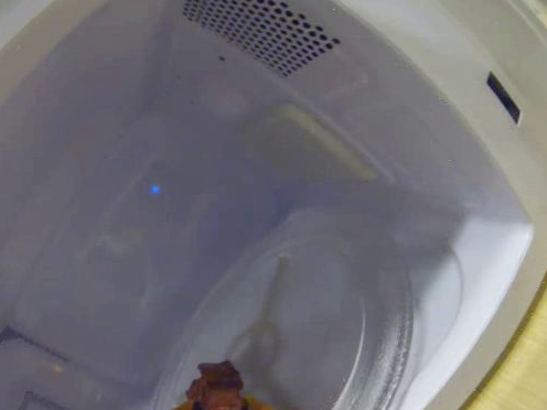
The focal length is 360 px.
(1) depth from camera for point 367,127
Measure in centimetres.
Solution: 15.7 centimetres
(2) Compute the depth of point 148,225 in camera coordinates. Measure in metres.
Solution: 0.323 metres
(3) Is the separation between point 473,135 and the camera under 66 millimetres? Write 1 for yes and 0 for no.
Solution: 0
